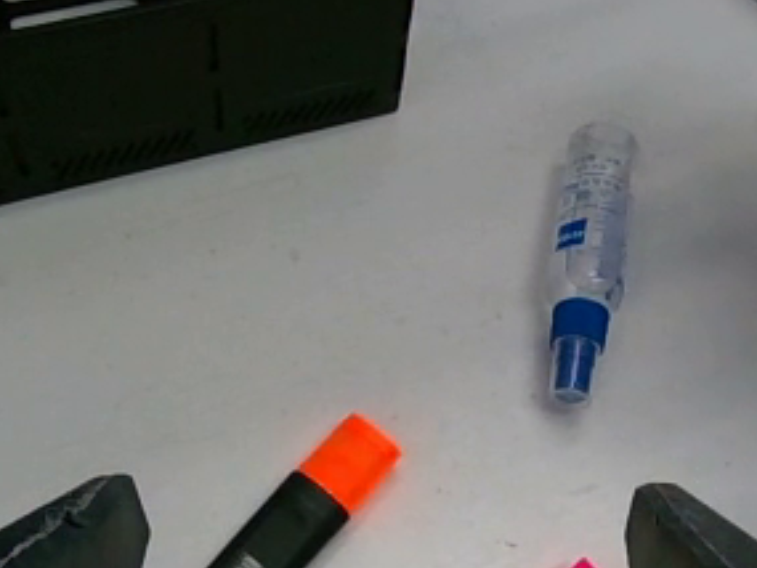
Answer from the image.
The blue-capped bottle measures 3.0cm across.
Going straight from the orange highlighter @ (312, 508) to the blue-capped bottle @ (588, 250) covers 15.3cm.
